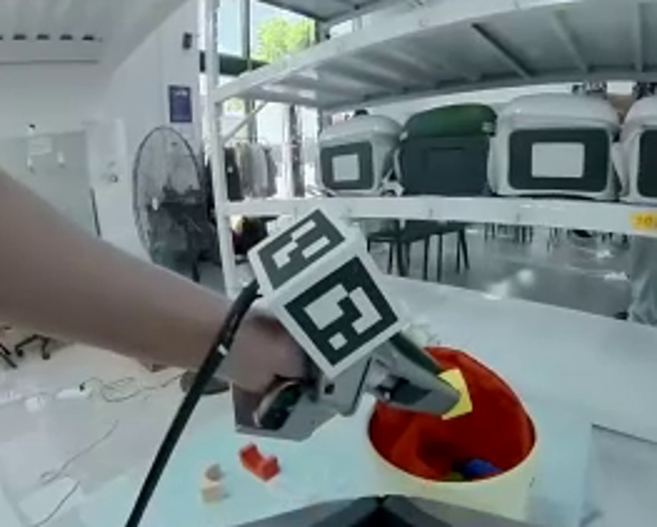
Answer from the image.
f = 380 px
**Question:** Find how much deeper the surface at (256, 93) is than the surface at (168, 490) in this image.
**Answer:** About 814 mm.

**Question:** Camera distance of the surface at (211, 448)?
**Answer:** About 598 mm.

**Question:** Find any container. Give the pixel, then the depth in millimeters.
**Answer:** (463, 448), 404 mm

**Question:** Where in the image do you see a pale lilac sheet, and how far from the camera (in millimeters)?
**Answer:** This image doesn't seem to have a pale lilac sheet in it.

